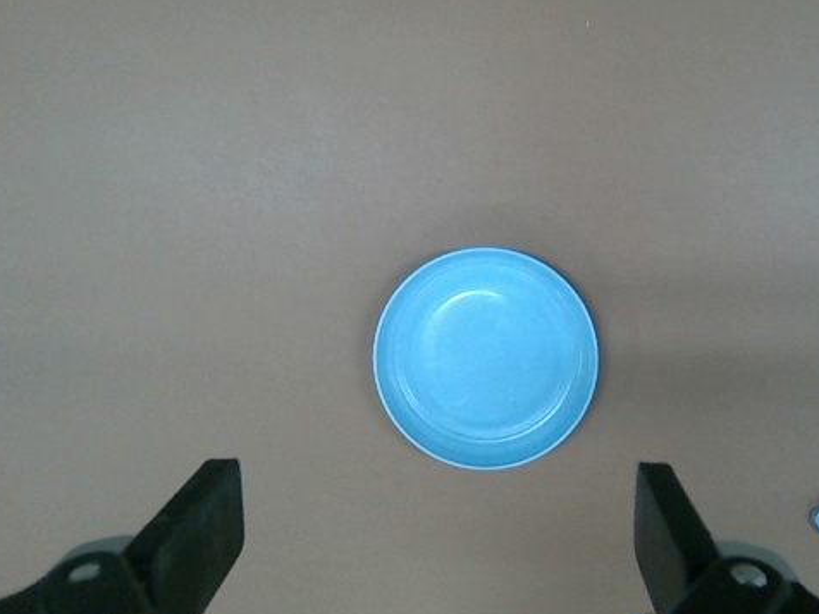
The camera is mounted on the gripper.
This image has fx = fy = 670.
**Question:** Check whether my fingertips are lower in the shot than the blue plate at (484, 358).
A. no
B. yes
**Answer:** B. yes

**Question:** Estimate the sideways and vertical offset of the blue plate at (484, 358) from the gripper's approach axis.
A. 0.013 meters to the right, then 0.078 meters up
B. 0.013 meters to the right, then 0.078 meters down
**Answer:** B. 0.013 meters to the right, then 0.078 meters down

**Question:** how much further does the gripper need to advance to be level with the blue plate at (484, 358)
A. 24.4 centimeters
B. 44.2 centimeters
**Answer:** B. 44.2 centimeters

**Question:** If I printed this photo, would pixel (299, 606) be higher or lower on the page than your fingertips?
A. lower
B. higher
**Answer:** A. lower

